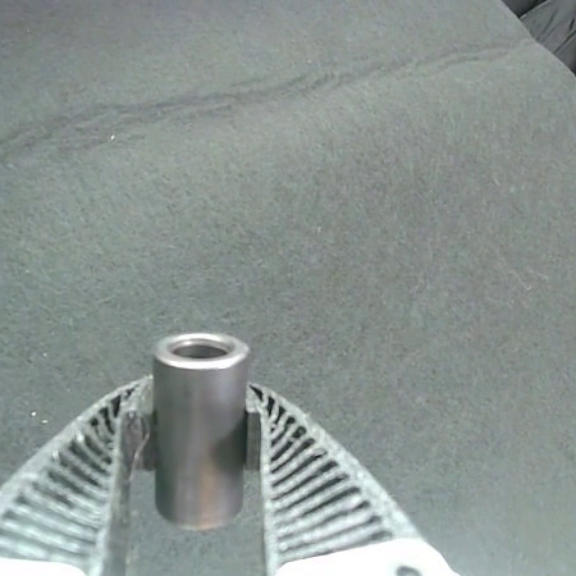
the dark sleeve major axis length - 41 millimeters
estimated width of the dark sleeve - 22 millimeters
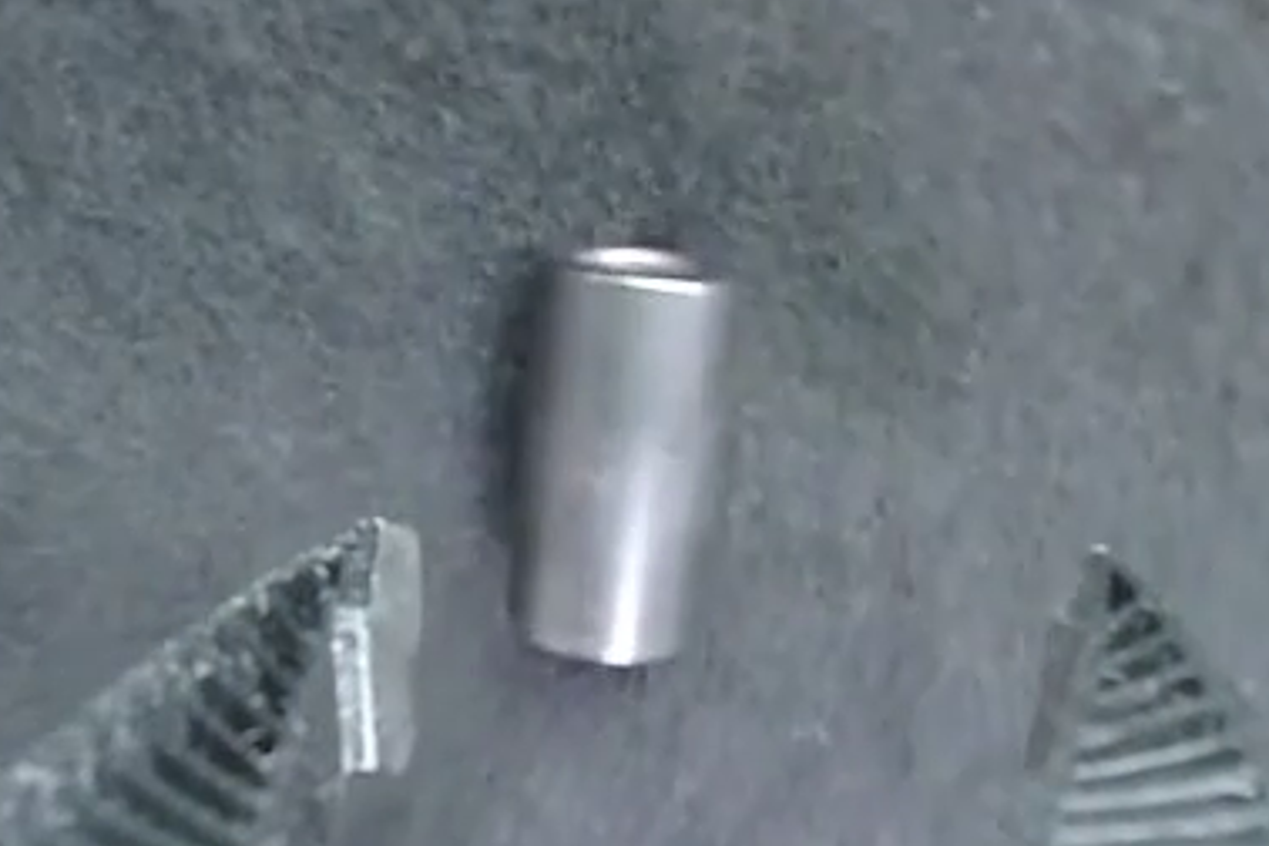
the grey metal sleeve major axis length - 42 millimeters
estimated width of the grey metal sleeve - 19 millimeters
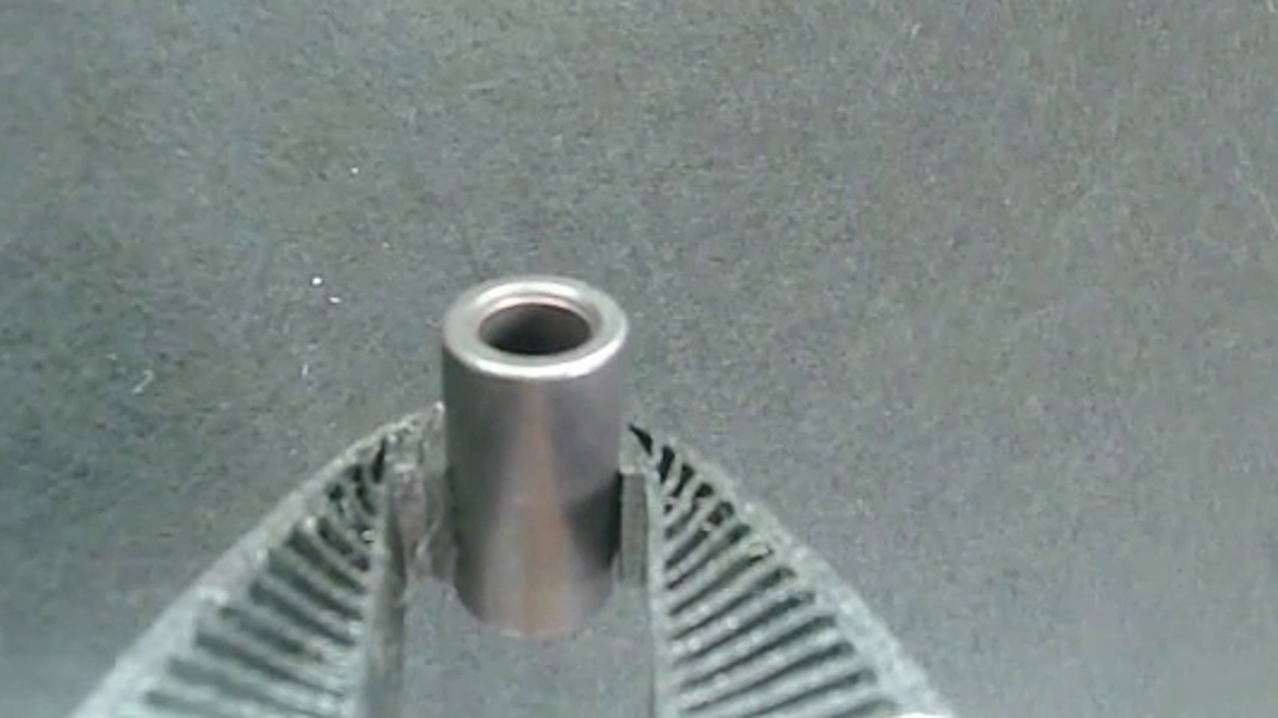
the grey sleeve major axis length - 40 millimeters
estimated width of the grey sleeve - 18 millimeters
